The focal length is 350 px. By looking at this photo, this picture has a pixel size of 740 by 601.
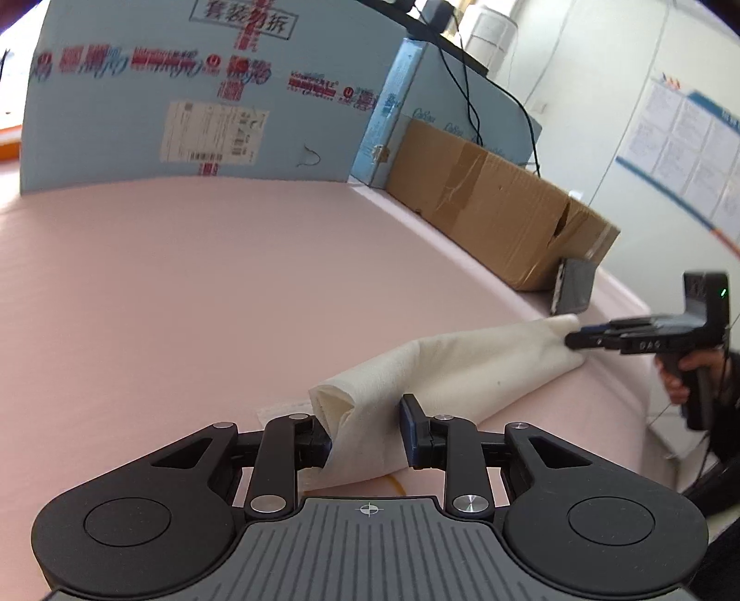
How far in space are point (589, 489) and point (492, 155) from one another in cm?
43.4

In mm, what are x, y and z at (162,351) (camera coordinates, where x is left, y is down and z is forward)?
(110, 17, 158)

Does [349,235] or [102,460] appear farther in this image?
[349,235]

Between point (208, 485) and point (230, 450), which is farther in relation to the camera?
point (230, 450)

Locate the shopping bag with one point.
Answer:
(443, 365)

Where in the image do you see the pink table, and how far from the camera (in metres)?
(185, 301), 0.195 metres

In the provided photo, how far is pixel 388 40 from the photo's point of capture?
374 mm

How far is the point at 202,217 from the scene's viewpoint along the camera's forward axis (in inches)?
11.18

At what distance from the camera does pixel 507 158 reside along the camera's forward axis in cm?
70.8

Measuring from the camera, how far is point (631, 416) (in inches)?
10.94

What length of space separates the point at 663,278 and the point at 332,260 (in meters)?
2.119

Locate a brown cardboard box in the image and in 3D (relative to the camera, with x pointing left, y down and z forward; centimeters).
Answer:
(499,213), at (-16.4, -13.6, 40.5)

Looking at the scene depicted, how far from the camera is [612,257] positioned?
1.710 metres

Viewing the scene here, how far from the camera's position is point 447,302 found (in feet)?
1.041

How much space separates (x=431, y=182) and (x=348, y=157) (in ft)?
0.434

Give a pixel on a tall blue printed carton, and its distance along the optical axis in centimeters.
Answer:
[185,93], 27.6 centimeters

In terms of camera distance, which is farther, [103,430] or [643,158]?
[643,158]

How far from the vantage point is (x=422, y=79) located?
459 millimetres

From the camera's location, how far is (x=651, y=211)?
145.2 centimetres

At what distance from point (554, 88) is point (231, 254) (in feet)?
8.032

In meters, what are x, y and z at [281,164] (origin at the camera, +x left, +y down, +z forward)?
(0.121, -0.211, 0.425)
